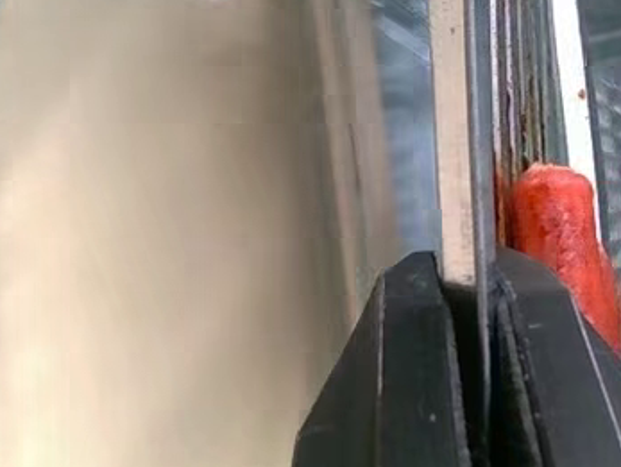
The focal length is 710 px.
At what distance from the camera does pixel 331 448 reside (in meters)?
0.063

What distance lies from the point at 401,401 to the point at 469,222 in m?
0.022

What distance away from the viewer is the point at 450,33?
0.257ft

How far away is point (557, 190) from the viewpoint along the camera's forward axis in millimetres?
112

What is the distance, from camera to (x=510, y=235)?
0.114 metres

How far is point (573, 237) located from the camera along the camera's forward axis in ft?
0.361

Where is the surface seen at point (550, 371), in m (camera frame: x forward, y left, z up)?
(0.064, -0.022, -0.013)

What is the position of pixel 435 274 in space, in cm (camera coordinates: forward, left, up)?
(7.8, -1.4, -0.5)

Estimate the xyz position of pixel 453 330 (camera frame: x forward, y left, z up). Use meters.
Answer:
(0.073, -0.015, -0.010)

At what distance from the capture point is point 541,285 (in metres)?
0.074

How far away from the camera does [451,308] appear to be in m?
0.074

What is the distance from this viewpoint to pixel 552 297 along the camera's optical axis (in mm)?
72

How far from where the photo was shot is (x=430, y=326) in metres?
0.070
